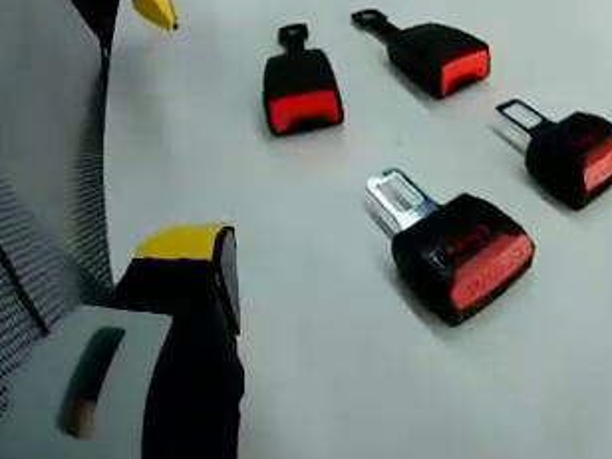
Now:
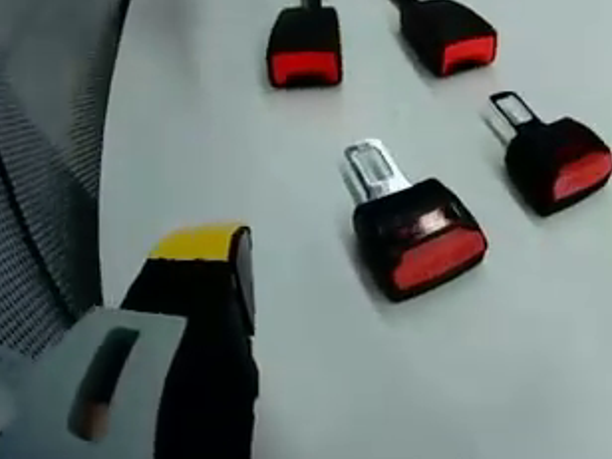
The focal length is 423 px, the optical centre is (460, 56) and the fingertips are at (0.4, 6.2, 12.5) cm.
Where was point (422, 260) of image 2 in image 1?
[475, 275]
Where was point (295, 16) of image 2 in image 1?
[283, 63]
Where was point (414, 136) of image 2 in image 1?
[428, 158]
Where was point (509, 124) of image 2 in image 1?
[522, 130]
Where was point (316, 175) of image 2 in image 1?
[341, 214]
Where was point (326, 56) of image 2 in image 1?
[326, 95]
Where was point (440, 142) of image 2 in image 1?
[455, 159]
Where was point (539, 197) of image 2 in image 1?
[569, 193]
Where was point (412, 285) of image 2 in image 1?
[470, 303]
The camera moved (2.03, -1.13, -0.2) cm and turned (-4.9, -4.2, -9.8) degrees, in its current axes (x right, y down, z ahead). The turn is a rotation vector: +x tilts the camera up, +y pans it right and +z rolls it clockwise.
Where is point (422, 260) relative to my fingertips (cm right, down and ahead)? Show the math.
Same point in image 1: (475, 275)
Lens distortion: noticeable, but triangulation still works here
With the camera's turn undone = (475, 275) rotated by (4.9, 4.2, 9.8) degrees = (472, 233)
Shift in x = 472 - 422 = 50 px
Pixels from centre = 472 - 460 = 12 px
Depth = (focal length * move right - pixels from centre * move ahead) / shift = (423 * 2.03 - 12 * (-0.2)) / 50 = (858.69 - (-2.4)) / 50 = 861.09 / 50 = 17.2 cm
Right of the camera: about -1.7 cm
Down from the camera: about 9.1 cm
From the fingertips = (right, down, depth) - fingertips = (-1.7, 9.1, 17.2) - (0.4, 6.2, 12.5) = (-2.1, 2.9, 4.7) cm
Between the fingers? no
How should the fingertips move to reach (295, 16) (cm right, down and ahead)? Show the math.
Same point in image 1: (283, 63)
Lens distortion: small
With the camera's turn undone = (283, 63) rotated by (4.9, 4.2, 9.8) degrees = (322, 0)
Shift in x = 322 - 295 = 27 px
Pixels from centre = 322 - 460 = -138 px
Depth = (focal length * move right - pixels from centre * move ahead) / shift = (423 * 2.03 - (-138) * (-0.2)) / 27 = (858.69 - 27.6) / 27 = 831.09 / 27 = 30.8 cm
Right of the camera: about -12.8 cm
Down from the camera: about -3.1 cm
From the fingertips = (right, down, depth) - fingertips = (-12.8, -3.1, 30.8) - (0.4, 6.2, 12.5) = (-13.2, -9.3, 18.3) cm
Between the fingers? no
